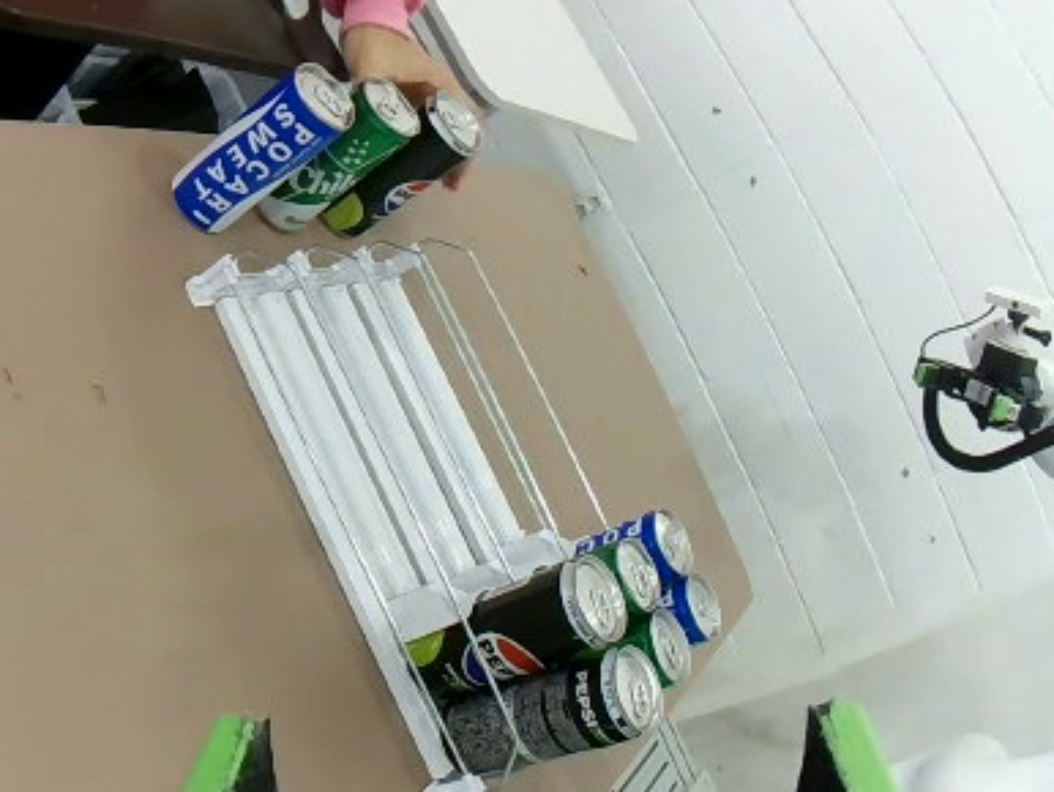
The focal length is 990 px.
- If this image were projected onto a thin screen and watched from in front of the screen, would the blue can located at (x=304, y=110) appear to the left or right of the black can located at (x=531, y=629)?
- left
- If the blue can located at (x=304, y=110) should be pushed away from the black can located at (x=531, y=629), do the fingers go on its right or left side in the camera image?
- right
